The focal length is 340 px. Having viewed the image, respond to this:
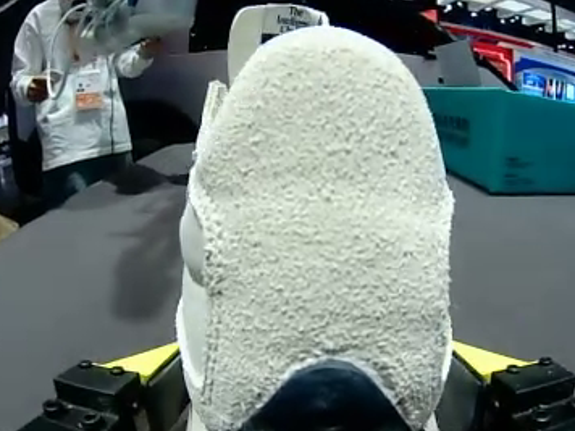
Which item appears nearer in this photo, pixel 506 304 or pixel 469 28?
pixel 506 304

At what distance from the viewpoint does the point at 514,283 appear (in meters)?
0.20

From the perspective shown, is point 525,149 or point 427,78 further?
point 427,78

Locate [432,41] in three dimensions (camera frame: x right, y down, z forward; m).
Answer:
(1.126, -1.417, 2.319)

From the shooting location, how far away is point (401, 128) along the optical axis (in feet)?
0.21

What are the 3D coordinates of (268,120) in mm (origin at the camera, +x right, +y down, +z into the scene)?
(-4, -18, 64)

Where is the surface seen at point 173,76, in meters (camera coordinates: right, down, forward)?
(-0.909, -1.089, 2.441)

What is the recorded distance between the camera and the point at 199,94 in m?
2.50

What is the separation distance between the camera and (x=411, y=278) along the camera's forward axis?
0.06 metres

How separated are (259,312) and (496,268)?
0.23 m

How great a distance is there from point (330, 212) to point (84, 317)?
195 mm

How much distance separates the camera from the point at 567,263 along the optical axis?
8.21 inches

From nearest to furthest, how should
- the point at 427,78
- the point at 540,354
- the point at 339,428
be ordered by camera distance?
1. the point at 339,428
2. the point at 540,354
3. the point at 427,78

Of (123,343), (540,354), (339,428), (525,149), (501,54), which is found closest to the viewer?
(339,428)

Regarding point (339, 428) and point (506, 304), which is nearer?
point (339, 428)

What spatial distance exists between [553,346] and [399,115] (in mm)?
163

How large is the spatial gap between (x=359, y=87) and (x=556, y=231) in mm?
333

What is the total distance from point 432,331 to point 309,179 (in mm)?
37

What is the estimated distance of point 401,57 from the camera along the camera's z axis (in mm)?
2382

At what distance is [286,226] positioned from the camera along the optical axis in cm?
6.1

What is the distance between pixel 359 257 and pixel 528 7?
835.7 centimetres

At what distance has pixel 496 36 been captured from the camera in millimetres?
5297

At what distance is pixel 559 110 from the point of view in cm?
34.3
